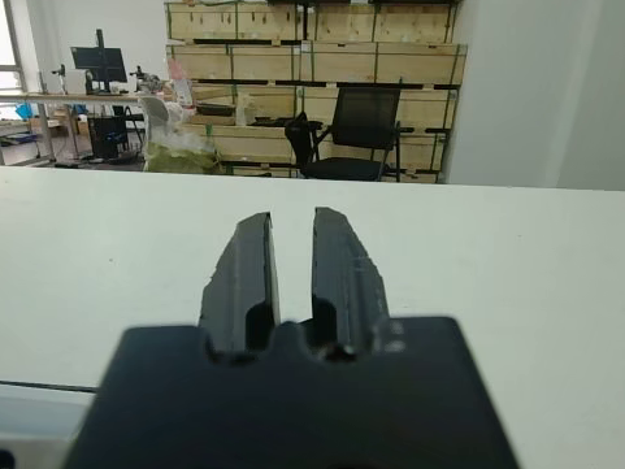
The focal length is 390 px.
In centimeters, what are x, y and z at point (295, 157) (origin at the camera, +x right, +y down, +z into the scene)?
(-11.2, -50.7, 254.5)

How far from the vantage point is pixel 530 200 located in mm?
598

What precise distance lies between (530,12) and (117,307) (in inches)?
111.33

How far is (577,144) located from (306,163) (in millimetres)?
1688

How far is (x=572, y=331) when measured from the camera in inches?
10.79

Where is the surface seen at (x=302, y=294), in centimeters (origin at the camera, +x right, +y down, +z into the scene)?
(-0.8, 4.8, 31.0)

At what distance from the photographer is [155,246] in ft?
1.280

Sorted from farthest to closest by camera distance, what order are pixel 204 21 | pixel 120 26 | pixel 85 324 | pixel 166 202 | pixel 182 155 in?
pixel 120 26, pixel 204 21, pixel 182 155, pixel 166 202, pixel 85 324

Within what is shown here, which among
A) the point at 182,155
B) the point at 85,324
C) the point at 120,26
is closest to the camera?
the point at 85,324

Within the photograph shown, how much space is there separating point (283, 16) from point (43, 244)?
9.033 ft

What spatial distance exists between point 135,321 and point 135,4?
4.162 metres

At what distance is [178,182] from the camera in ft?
2.108

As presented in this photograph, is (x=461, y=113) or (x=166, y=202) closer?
(x=166, y=202)

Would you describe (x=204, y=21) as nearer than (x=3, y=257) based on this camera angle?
No

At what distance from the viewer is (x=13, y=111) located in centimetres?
353.3

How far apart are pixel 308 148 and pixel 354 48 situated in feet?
2.565

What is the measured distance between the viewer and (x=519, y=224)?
490mm

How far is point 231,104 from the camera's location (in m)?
2.876

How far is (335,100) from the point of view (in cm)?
273.2

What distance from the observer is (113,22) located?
357.2cm

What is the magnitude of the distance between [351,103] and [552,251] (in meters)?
2.269

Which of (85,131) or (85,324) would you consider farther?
(85,131)

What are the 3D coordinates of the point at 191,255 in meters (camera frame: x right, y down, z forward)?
(-0.118, 0.020, 0.371)
